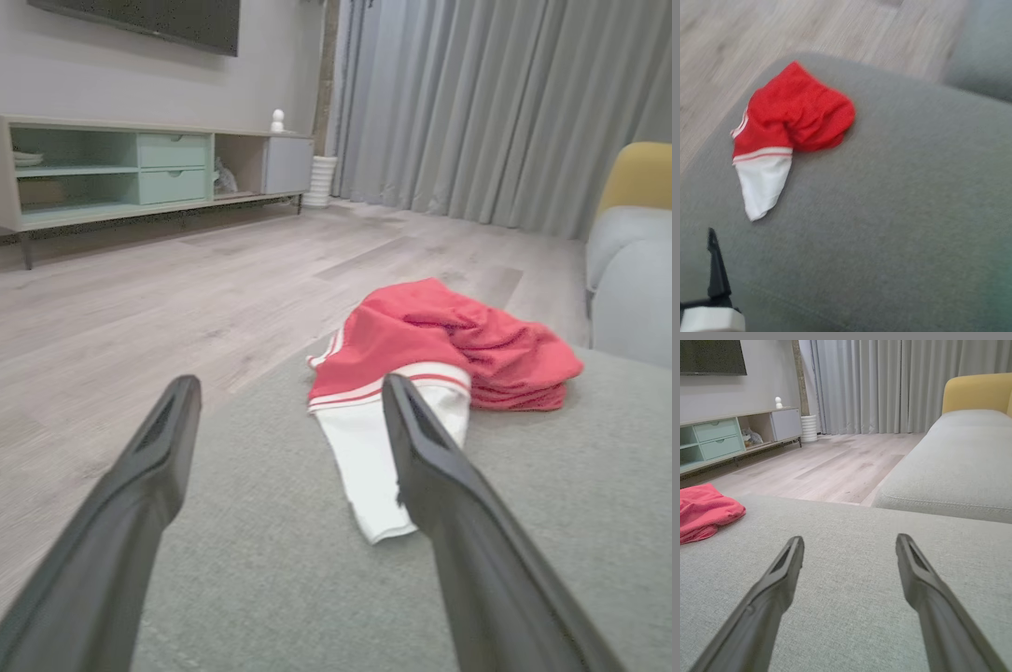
From where this photo was taken, how far away is the surface at column 69, row 373, in m? No need to be exact. 1.0 m
quick check: the surface at column 632, row 202 or the surface at column 322, row 448 closer to cam? The surface at column 322, row 448
What depth would a depth sensor at the camera report for the surface at column 206, row 123, in m? No need to be exact. 2.6 m
From where this photo was taken, how far away is the surface at column 499, row 217, in m? No need to be exact. 3.7 m
i need the depth for the surface at column 255, row 95
In m, please. No need to be exact. 2.9 m
Find the distance between the surface at column 440, row 201 and the camera. In m, please. No need to be exact. 3.8 m
If you measured straight from the surface at column 632, row 202 to the surface at column 440, row 201 with a ruler, what would you get, in m? No need to be exact. 1.5 m
Measure the surface at column 322, row 448 to the surface at column 499, row 217, straight line. In m, please. No need to be exact. 3.8 m
